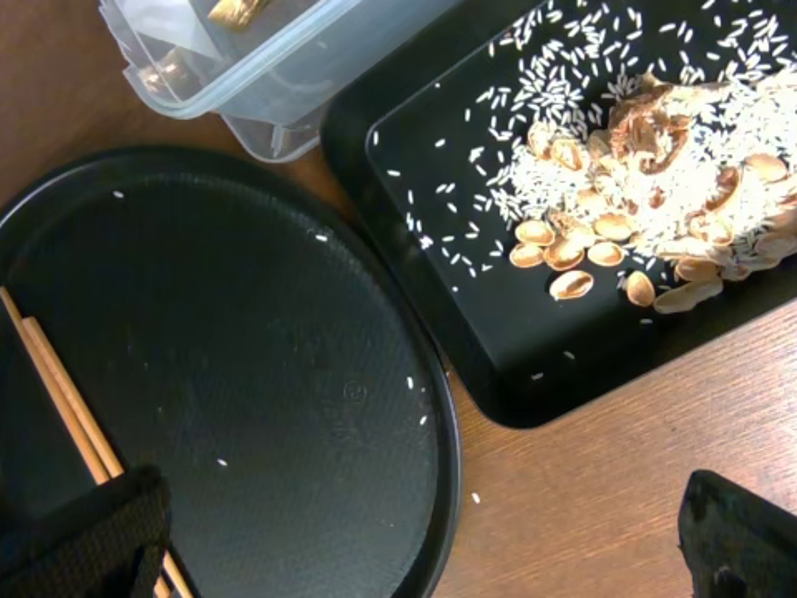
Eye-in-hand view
what sideways move puts the gripper in line with the black rectangular tray at pixel (510, 334)? Use metres. Positive means left. -0.047
how much further does the gripper need to advance to be level with the round tray at pixel (248, 354)
Use metres. 0.215
What left-right shift would put the TCP in line with the round tray at pixel (248, 354)? Use metres. Use signs: + is left. 0.108
Is the black rectangular tray at pixel (510, 334) beyond where the jaws end up after a 0.082 metres advance along their pointing direction? Yes
